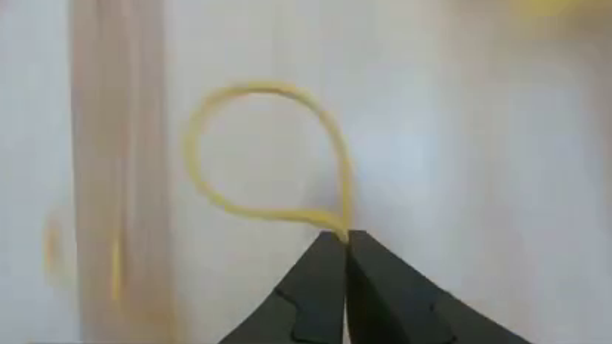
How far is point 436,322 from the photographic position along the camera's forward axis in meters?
0.066

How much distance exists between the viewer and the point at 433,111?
0.208 m

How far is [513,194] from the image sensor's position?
0.205m

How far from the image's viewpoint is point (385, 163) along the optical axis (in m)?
0.202

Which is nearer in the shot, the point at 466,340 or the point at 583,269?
the point at 466,340

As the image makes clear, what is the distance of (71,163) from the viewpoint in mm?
188

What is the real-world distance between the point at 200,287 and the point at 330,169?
0.229 ft

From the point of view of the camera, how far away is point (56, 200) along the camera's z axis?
0.185 meters

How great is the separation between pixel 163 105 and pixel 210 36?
0.119 ft

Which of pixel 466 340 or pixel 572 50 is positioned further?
pixel 572 50

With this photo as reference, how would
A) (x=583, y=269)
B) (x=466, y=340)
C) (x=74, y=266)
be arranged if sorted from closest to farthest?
(x=466, y=340) → (x=74, y=266) → (x=583, y=269)

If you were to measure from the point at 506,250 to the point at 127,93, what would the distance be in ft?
0.555

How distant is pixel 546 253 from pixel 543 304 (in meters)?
0.021

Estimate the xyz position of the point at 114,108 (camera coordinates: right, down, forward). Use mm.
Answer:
(-78, -26, 194)

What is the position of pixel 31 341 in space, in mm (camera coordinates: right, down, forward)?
(-102, 63, 176)

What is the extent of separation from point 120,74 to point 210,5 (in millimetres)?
49

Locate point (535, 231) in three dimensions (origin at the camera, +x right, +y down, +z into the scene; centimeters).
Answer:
(9.7, 2.5, 20.3)

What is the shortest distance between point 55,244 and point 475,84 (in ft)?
0.609

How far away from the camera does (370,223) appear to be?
7.74 inches

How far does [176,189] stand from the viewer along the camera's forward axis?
19.1 cm

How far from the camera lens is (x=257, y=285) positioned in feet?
0.616

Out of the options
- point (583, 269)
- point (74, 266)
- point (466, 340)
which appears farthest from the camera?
point (583, 269)
